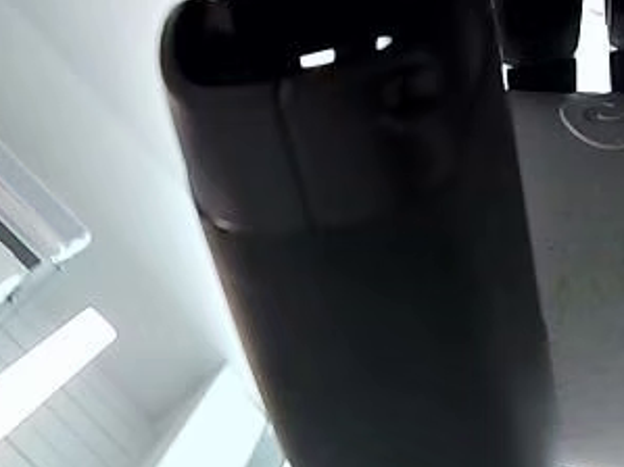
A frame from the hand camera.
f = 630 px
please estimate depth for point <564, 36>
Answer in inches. The z-distance from the camera to point <564, 36> is 4.6 inches.
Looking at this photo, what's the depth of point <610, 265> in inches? Relative to the camera, point <610, 265> sits at a depth of 2.9 inches.
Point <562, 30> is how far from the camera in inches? The depth at point <562, 30> is 4.5 inches.
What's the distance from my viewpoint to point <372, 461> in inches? The depth at point <372, 461> is 2.4 inches.
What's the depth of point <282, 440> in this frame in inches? Point <282, 440> is at a depth of 2.4 inches.
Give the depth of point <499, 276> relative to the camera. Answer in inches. Point <499, 276> lies at roughly 2.0 inches from the camera.
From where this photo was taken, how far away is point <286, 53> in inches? From where the picture was taken, point <286, 53> is about 2.0 inches away.
